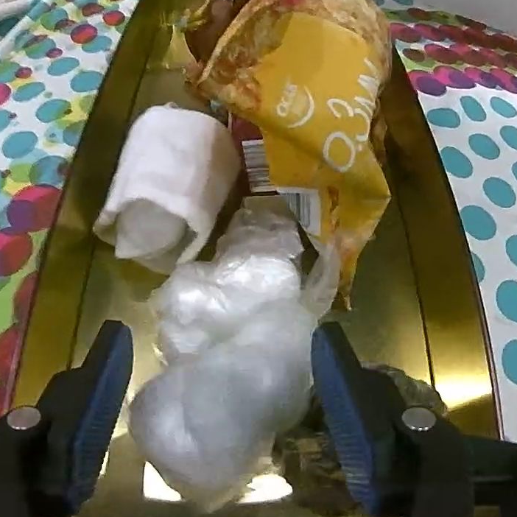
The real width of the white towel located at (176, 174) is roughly 44 millimetres.
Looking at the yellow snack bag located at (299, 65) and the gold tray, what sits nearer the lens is the yellow snack bag.
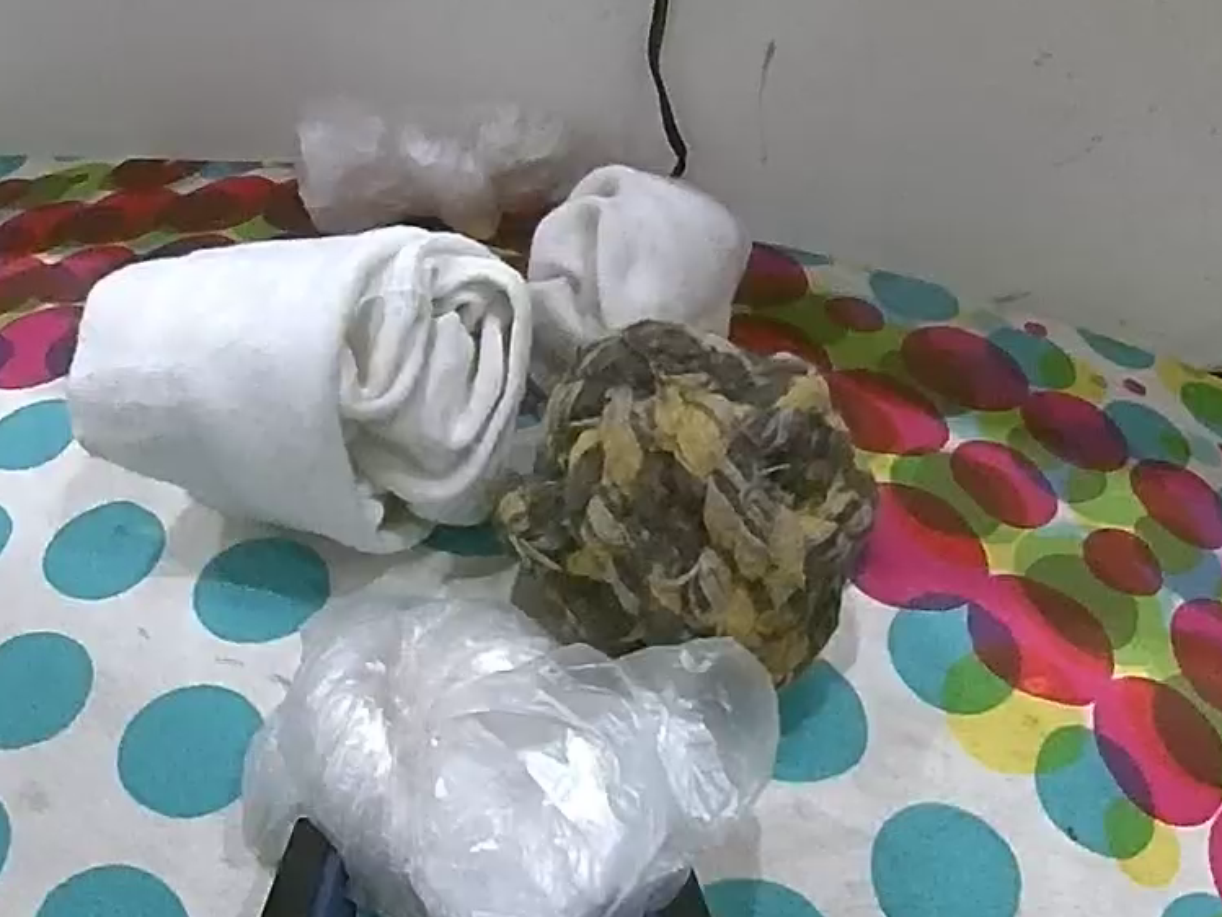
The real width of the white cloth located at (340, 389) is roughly 45 millimetres.
